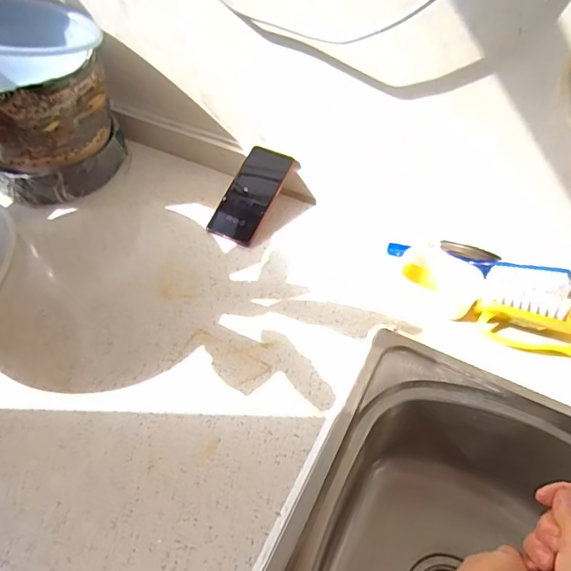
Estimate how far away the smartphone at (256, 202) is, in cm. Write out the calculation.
Edge pixels: (275, 151), (225, 238)
Real span across the view ≈ 15.2 cm
Span in the image = √((275 − 225)² + (238 − 151)²) = 100 px
Focal length ≈ 490 px
Depth = focal length × real span / span in the image = 490 × 15.2 / 100 = 74.5 cm
